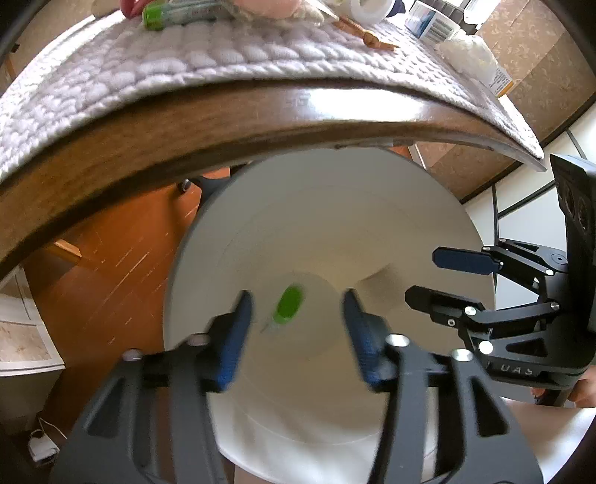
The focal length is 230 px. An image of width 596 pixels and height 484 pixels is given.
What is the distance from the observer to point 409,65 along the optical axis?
0.252 ft

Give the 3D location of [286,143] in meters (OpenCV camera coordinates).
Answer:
(-0.002, -0.024, 0.052)

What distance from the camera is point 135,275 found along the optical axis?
0.723 metres

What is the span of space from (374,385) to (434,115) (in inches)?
4.10

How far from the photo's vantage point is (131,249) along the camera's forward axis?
74.4 centimetres

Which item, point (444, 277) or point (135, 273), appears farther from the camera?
point (135, 273)

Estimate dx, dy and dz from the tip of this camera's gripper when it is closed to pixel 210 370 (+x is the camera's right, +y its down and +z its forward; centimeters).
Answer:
(-2.7, 0.6, -6.9)

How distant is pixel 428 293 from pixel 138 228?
0.977 m

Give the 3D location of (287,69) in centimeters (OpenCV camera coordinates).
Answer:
(-0.2, -5.2, 5.3)

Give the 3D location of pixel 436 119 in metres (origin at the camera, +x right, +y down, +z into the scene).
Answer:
(0.058, -0.050, 0.070)

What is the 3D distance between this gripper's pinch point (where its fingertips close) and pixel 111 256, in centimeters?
95.1

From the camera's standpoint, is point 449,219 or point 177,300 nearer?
point 177,300

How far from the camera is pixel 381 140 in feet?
0.213

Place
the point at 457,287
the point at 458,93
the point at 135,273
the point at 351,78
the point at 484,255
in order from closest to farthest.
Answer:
the point at 351,78, the point at 458,93, the point at 484,255, the point at 457,287, the point at 135,273

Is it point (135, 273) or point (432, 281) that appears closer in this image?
point (432, 281)

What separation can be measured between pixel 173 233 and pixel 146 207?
0.617 ft

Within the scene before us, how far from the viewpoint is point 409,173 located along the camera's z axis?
15.5cm

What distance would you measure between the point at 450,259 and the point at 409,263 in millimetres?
39

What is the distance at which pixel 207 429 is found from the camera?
0.039m

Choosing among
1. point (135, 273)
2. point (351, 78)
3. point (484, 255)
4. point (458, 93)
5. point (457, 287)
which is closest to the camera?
point (351, 78)

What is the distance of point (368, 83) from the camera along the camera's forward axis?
0.064 metres

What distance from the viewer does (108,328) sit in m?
0.634

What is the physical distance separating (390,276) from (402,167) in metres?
0.089

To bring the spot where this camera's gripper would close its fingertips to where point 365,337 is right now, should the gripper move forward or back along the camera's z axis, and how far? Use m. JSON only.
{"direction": "back", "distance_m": 0.054}

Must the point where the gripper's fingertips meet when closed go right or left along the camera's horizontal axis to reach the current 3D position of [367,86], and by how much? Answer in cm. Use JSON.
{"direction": "right", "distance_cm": 2.6}

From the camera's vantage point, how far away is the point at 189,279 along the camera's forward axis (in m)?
0.113
